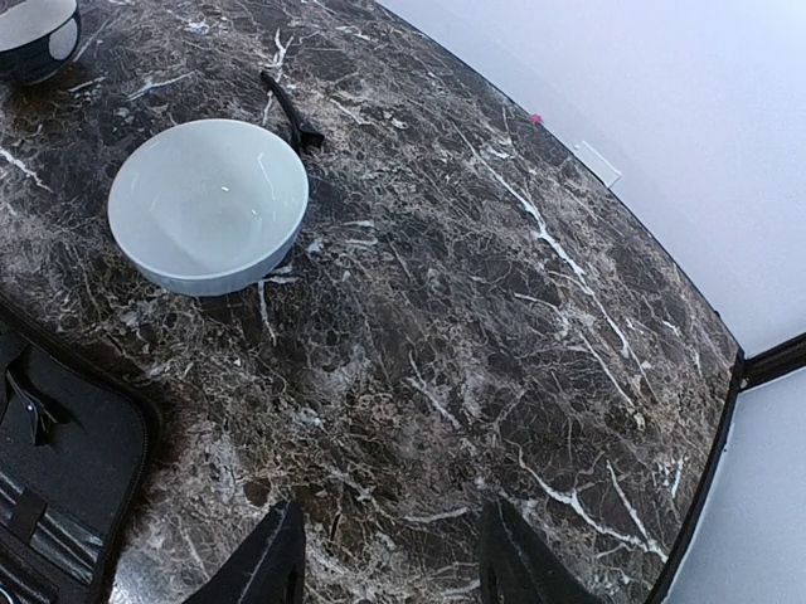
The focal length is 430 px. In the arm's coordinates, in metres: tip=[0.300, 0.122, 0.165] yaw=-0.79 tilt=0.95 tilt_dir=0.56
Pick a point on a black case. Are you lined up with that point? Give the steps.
Black case: at (79, 434)
Spot straight below the gripper: (312, 510)
Error right in the picture ≈ -0.137 m
Error up in the picture ≈ 0.024 m
Picture right, in the arm's axes = (cos(yaw), sin(yaw)) = (cos(-0.79), sin(-0.79)) = (0.704, -0.710)
Picture up, in the arm's axes = (-sin(yaw), cos(yaw)) = (0.710, 0.704)
Move = error right × picture right + error up × picture up = -0.137 × (0.704, -0.710) + 0.024 × (0.710, 0.704) = (-0.079, 0.114) m
New position = tip + move = (0.300, 0.122) + (-0.079, 0.114) = (0.221, 0.236) m
Distance to move = √((-0.079)² + 0.114²) = 0.139 m
Lined up (within 0.02 m)? 0.139 ≥ 0.02, so no
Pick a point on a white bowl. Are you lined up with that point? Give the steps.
White bowl: at (208, 201)
Spot straight below the gripper: (312, 510)
Error right in the picture ≈ -0.089 m
Error up in the picture ≈ 0.187 m
Picture right, in the arm's axes = (cos(yaw), sin(yaw)) = (cos(-0.79), sin(-0.79)) = (0.704, -0.710)
Picture up, in the arm's axes = (-sin(yaw), cos(yaw)) = (0.710, 0.704)
Move = error right × picture right + error up × picture up = -0.089 × (0.704, -0.710) + 0.187 × (0.710, 0.704) = (0.070, 0.195) m
New position = tip + move = (0.300, 0.122) + (0.070, 0.195) = (0.370, 0.317) m
Distance to move = √(0.070² + 0.195²) = 0.207 m
Lined up (within 0.02 m)? 0.207 ≥ 0.02, so no
